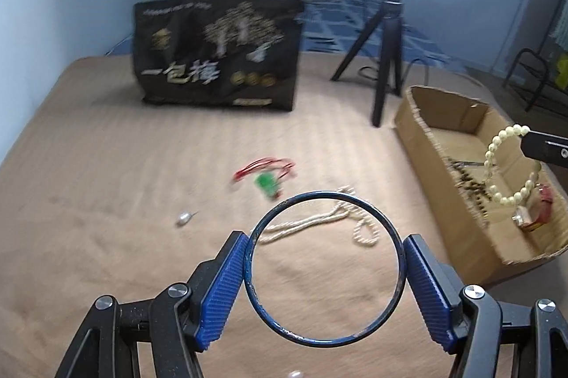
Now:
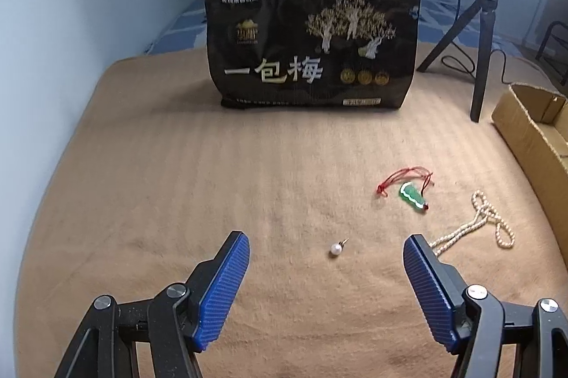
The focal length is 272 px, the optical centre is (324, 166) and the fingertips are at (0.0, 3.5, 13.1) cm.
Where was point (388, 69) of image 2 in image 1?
[275, 71]
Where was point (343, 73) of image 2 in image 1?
[234, 75]
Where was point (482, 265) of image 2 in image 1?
[327, 257]
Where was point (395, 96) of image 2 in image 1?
[284, 97]
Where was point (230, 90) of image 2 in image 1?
[149, 88]
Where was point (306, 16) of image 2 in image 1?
[204, 26]
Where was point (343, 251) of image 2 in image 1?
[190, 221]
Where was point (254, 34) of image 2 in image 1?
[166, 41]
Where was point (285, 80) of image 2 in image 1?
[186, 80]
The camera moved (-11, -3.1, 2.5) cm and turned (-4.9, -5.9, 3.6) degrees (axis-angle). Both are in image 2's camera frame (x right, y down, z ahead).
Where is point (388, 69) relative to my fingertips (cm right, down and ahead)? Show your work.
Match in image 1: (275, 71)
Lens distortion: too large to triangulate
Depth by eye ≈ 28.8 cm
Right of the camera ≈ 7.3 cm
Down from the camera ≈ -11.1 cm
From the fingertips = (right, down, depth) - fingertips = (7.3, -11.1, 28.8) - (0.0, 3.5, 13.1) = (7.3, -14.6, 15.7) cm
Between the fingers? no
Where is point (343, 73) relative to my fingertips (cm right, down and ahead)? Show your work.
Match in image 1: (234, 75)
Lens distortion: too large to triangulate
Depth by eye ≈ 29.3 cm
Right of the camera ≈ 2.1 cm
Down from the camera ≈ -10.5 cm
From the fingertips = (right, down, depth) - fingertips = (2.1, -10.5, 29.3) - (0.0, 3.5, 13.1) = (2.1, -14.0, 16.2) cm
Between the fingers? no
